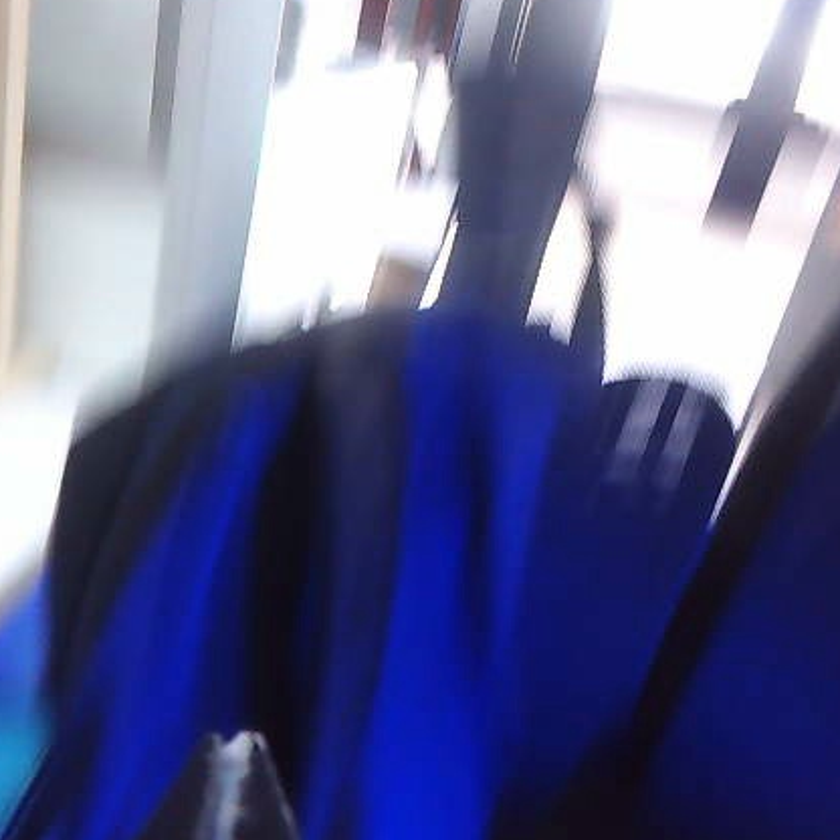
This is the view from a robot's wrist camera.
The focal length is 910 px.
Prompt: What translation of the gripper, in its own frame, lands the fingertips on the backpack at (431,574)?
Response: Right by 5.7 cm, down by 20.8 cm, forward by 27.5 cm.

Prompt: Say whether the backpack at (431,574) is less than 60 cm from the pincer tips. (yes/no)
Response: Yes.

